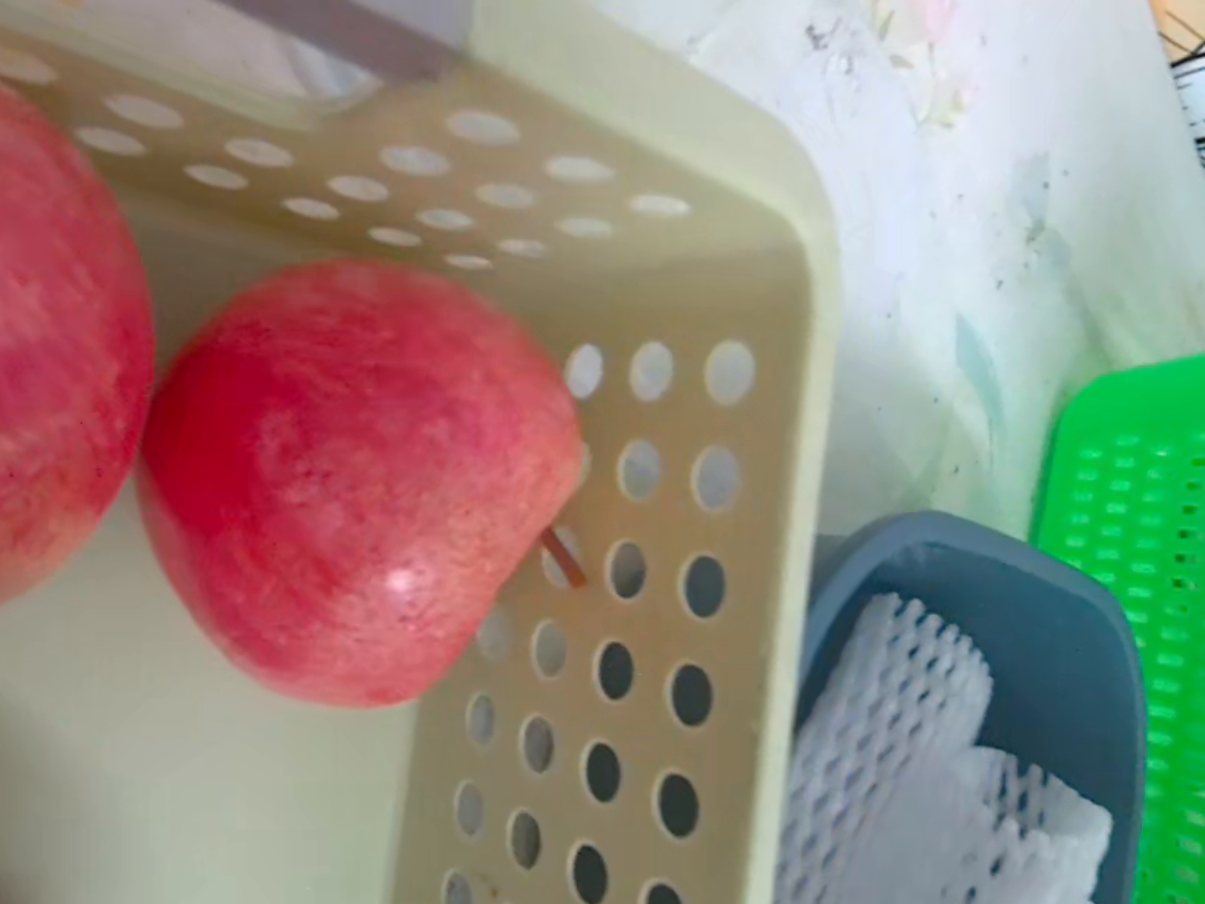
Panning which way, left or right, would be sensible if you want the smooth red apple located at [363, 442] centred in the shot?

Left

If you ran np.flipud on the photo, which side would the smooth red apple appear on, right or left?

Left

